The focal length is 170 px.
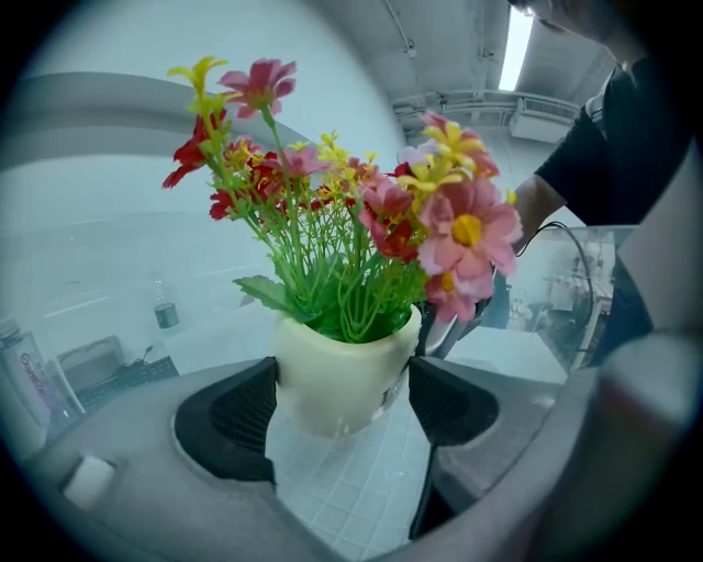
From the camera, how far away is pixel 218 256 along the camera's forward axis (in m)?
0.487

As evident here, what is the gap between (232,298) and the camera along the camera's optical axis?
532mm

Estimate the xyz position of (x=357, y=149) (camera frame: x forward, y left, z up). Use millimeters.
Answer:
(980, -64, 887)

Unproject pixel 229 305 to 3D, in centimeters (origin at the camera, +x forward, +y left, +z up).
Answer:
(51.5, 42.6, -10.0)

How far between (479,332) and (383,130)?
203.4cm

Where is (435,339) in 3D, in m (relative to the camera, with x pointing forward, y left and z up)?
(0.103, -0.060, -0.043)

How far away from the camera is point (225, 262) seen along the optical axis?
51.2 centimetres

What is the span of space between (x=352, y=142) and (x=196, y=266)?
1114 millimetres

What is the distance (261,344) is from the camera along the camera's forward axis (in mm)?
405

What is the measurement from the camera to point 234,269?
0.544 m

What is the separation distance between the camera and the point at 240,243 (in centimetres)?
56.1

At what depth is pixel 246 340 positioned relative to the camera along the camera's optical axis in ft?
1.312

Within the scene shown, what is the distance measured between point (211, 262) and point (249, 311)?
0.213 metres

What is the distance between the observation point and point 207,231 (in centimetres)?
45.0

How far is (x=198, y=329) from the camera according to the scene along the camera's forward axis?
39.5cm

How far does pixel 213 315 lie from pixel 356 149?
1.231 meters
